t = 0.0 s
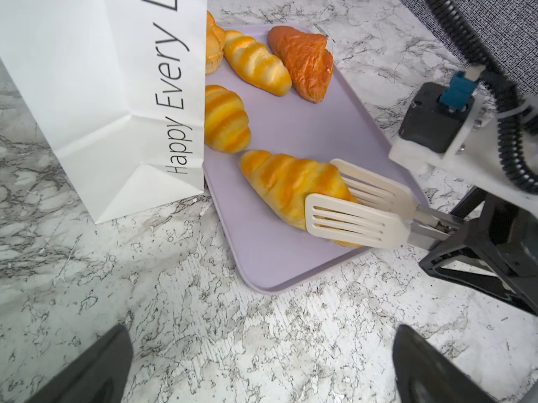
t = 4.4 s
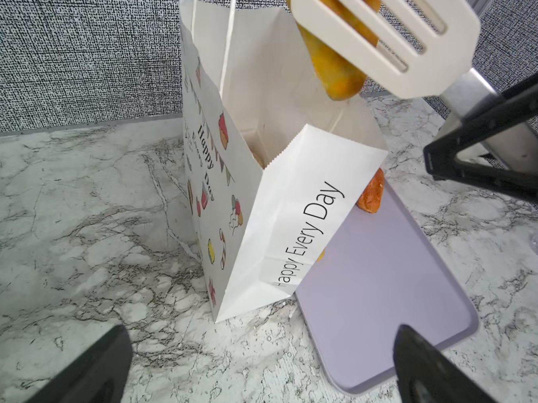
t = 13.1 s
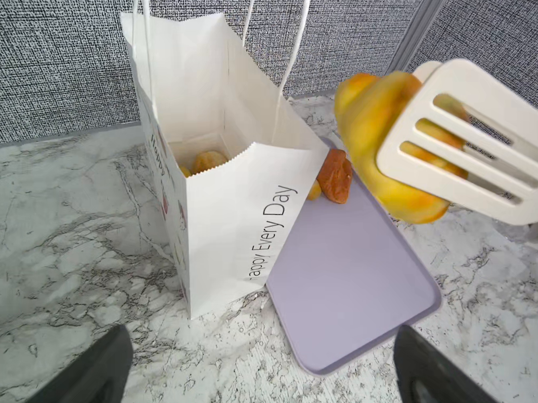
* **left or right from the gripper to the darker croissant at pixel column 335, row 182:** right
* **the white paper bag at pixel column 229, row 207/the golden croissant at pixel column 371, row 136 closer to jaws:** the golden croissant
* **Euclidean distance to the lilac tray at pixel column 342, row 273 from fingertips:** 369 mm
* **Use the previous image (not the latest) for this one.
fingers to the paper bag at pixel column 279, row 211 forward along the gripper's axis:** 110 mm
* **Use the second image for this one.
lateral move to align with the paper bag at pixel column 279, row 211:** 17 mm right
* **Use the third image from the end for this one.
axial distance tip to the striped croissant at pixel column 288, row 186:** 168 mm
